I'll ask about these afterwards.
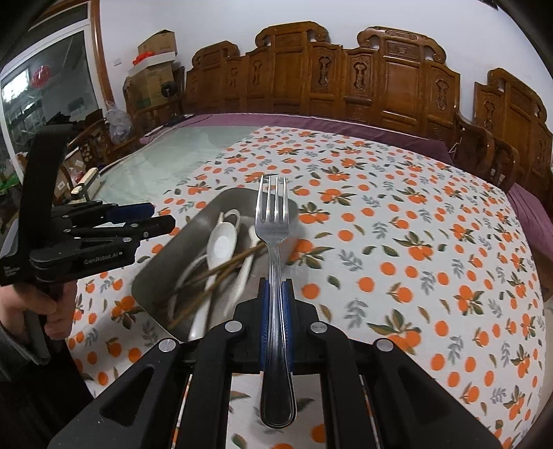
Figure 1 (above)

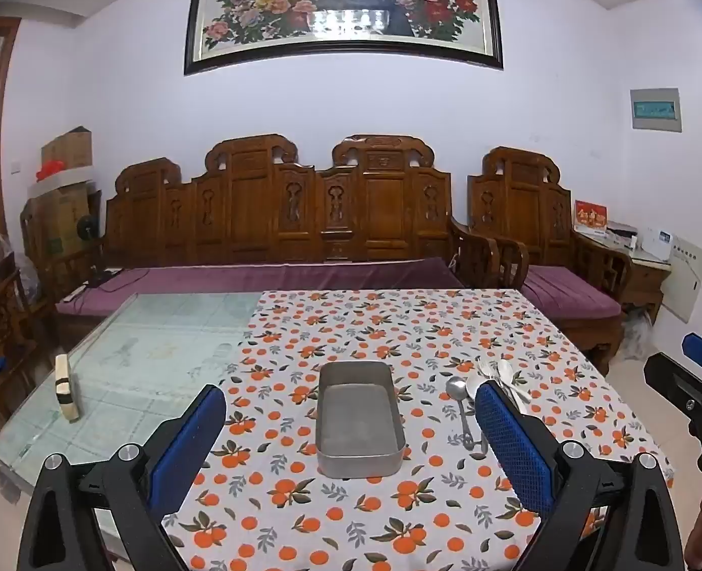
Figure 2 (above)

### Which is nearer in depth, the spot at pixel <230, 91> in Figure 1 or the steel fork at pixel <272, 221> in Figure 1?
the steel fork at pixel <272, 221> in Figure 1

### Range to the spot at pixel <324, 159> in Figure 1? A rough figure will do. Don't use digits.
eighteen inches

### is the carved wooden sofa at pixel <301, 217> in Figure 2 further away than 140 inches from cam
no

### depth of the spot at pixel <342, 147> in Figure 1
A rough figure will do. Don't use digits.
twenty inches

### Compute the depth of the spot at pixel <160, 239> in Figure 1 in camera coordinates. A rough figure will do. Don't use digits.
thirteen inches

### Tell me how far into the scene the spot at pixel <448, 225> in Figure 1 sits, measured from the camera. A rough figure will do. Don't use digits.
eleven inches

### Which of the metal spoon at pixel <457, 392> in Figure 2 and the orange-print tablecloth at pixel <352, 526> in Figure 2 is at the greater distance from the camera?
the metal spoon

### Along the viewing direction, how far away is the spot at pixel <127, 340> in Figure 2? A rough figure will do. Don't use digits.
twenty-six inches

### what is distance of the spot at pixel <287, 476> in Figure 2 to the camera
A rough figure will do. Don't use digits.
fourteen inches

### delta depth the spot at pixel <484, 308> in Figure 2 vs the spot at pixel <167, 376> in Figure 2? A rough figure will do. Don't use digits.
eleven inches

